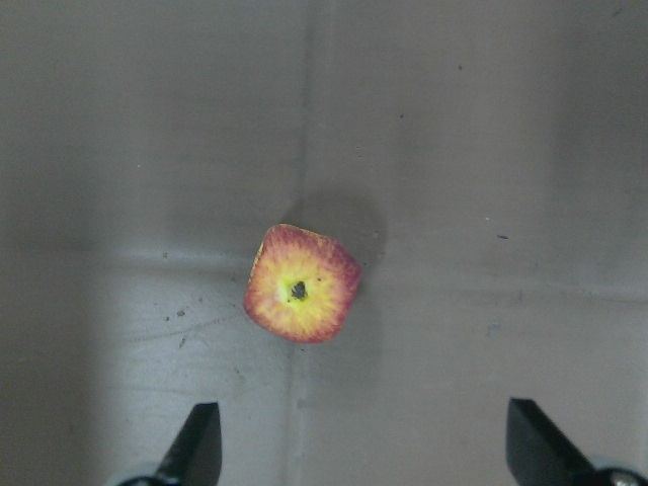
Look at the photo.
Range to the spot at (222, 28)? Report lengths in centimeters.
29.8 centimeters
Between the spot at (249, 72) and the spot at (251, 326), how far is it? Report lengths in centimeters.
16.5 centimeters
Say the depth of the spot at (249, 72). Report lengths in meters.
0.300 meters
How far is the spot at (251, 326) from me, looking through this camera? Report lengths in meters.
0.313 meters
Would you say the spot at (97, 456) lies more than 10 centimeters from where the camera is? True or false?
True
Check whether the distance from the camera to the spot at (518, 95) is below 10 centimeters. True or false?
False
